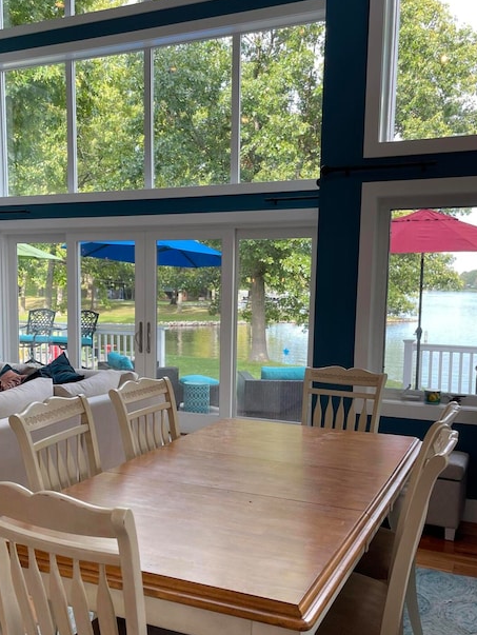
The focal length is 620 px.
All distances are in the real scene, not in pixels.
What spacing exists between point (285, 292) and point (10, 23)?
13.7ft

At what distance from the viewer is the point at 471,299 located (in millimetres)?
4296

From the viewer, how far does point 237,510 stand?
182cm

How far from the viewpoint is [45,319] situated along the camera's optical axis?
266 inches

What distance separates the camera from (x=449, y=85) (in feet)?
14.3

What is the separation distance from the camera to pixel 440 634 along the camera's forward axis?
8.81 ft

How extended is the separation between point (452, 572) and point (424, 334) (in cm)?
168

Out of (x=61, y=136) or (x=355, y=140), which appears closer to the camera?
(x=355, y=140)

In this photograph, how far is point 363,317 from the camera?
171 inches

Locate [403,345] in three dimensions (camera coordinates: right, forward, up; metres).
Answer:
(1.16, 4.47, -0.21)

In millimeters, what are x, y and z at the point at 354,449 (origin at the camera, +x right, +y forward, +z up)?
(493, 2663, -563)

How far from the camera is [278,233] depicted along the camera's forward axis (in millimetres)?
5634

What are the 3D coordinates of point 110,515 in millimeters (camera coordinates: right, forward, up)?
(-239, 1127, -368)

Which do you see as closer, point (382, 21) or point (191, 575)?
point (191, 575)

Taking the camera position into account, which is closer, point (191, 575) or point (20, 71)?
point (191, 575)

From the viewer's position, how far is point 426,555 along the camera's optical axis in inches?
140

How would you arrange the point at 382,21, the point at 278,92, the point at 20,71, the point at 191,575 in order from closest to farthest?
the point at 191,575
the point at 382,21
the point at 278,92
the point at 20,71

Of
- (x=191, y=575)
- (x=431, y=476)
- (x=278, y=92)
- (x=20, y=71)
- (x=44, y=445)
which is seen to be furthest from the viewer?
(x=20, y=71)

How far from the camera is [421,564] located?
134 inches

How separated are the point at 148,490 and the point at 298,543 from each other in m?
0.60

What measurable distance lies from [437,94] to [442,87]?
5 centimetres

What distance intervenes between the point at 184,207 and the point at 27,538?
4877 millimetres

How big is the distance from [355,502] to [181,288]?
4.28m
